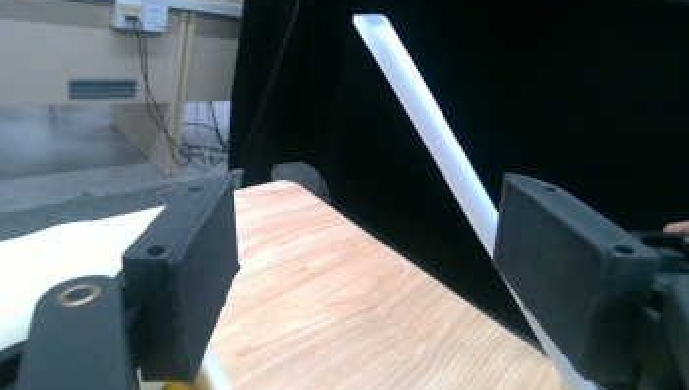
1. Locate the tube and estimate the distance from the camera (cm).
x=418, y=99, 16.8 cm
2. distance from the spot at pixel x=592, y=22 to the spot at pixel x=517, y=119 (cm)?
26.8 cm
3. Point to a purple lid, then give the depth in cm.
not found
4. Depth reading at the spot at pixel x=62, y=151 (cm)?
166.9 cm
